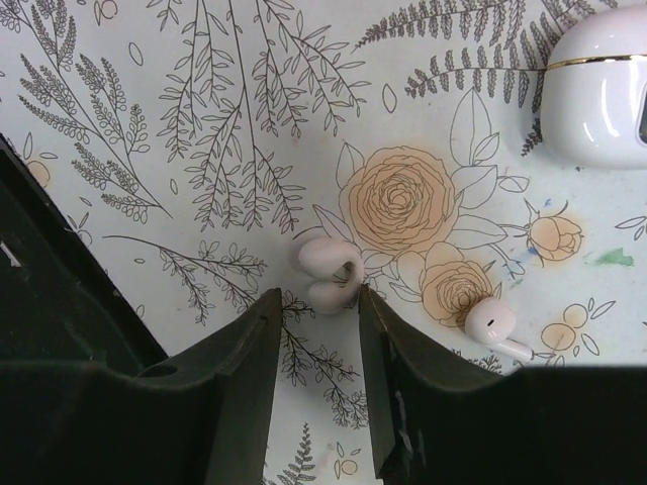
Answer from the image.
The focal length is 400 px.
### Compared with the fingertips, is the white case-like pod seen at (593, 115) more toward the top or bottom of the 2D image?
top

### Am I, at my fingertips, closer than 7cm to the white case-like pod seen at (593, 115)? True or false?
false

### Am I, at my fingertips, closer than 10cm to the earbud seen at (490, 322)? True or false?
true

